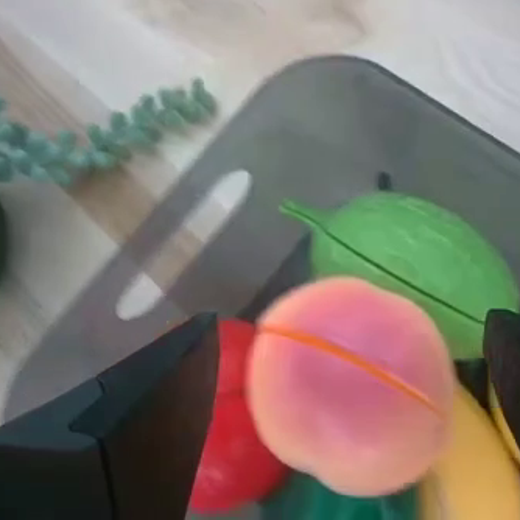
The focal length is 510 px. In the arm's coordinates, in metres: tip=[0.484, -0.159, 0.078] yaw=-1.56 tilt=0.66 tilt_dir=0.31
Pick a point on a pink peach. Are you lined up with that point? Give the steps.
Pink peach: pixel (347, 383)
Going straight down, the gripper lands at: (359, 333)
Gap right in the image ≈ -0.002 m
Gap up in the image ≈ -0.011 m
Image right, in the arm's axes = (cos(yaw), sin(yaw)) = (cos(-1.56), sin(-1.56)) = (0.011, -1.000)
Image up, in the arm's axes = (-sin(yaw), cos(yaw)) = (1.000, 0.011)
Move = gap right * image right + gap up * image up = -0.002 * (0.011, -1.000) + (-0.011) * (1.000, 0.011) = (-0.011, 0.002) m
Target = tip + move = (0.484, -0.159) + (-0.011, 0.002) = (0.473, -0.157) m
Length of the move = sqrt((-0.011)^2 + 0.002^2) = 0.011 m
Lined up (within 0.02 m)? 0.011 < 0.02, so yes
